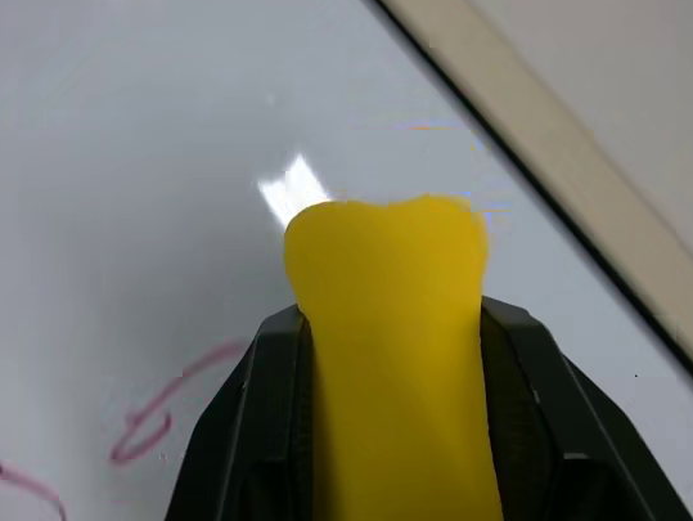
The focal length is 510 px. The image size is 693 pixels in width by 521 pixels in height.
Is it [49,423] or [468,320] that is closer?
[468,320]

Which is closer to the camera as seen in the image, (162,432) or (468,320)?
(468,320)

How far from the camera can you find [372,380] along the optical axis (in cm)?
8.3

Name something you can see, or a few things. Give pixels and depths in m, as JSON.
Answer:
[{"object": "eraser", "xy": [392, 391], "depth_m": 0.082}]

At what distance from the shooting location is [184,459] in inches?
2.45

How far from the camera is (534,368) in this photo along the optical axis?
70 millimetres

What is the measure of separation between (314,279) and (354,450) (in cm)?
2.9

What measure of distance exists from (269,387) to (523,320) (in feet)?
0.14

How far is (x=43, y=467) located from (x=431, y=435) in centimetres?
10.0

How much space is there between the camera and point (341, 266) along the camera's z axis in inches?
3.54

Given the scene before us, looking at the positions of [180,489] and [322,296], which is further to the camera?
[322,296]

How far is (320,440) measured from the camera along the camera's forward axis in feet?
0.26

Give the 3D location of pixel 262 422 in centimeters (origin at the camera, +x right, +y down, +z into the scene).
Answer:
(-1.1, 2.1, 6.4)

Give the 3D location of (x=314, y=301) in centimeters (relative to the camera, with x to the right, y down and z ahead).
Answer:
(-0.6, 0.7, 8.9)

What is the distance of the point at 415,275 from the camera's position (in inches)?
3.49

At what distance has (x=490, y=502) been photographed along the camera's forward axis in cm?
7.6

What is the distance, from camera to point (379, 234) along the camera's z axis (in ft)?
0.30

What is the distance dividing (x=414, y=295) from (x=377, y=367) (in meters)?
0.01
